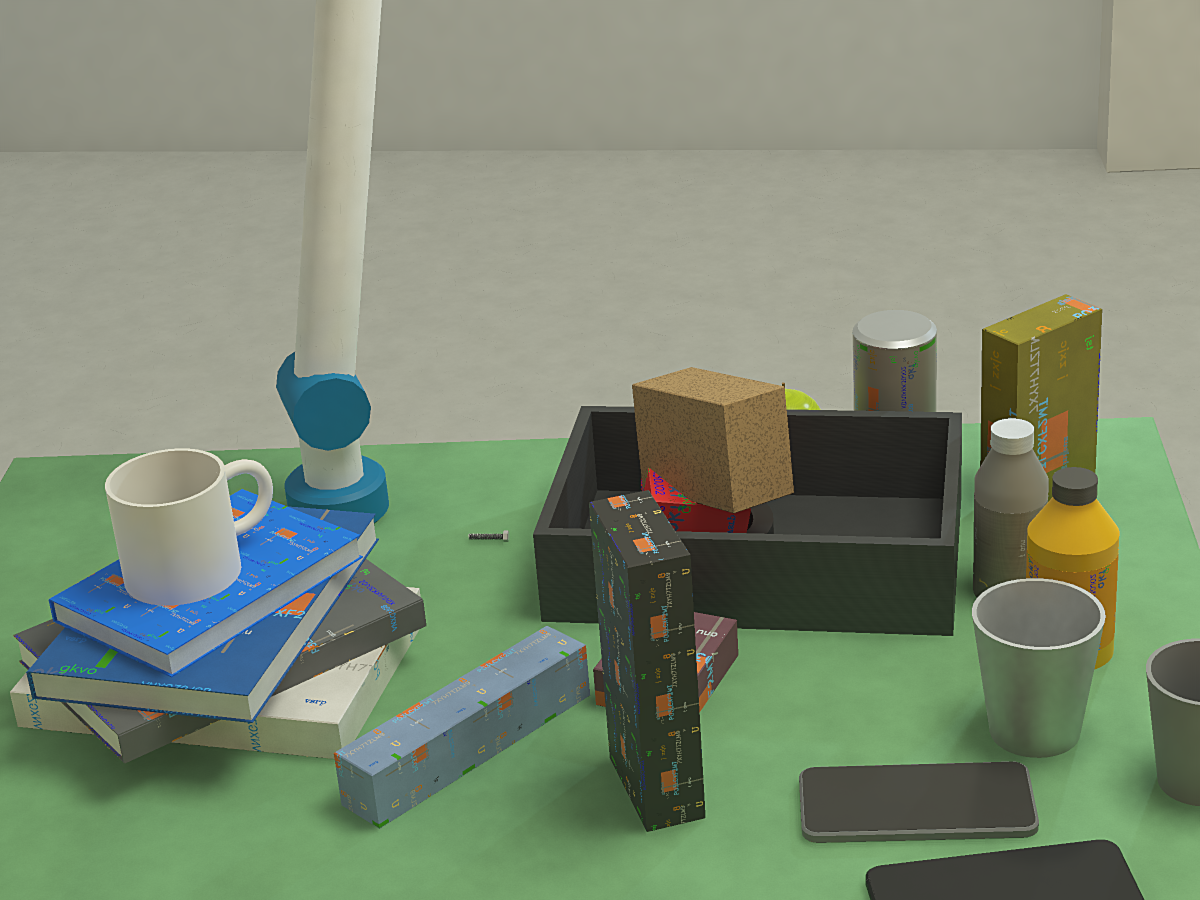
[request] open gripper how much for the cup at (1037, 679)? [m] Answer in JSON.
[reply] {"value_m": 0.07}
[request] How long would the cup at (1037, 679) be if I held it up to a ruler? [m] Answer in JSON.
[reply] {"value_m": 0.12}
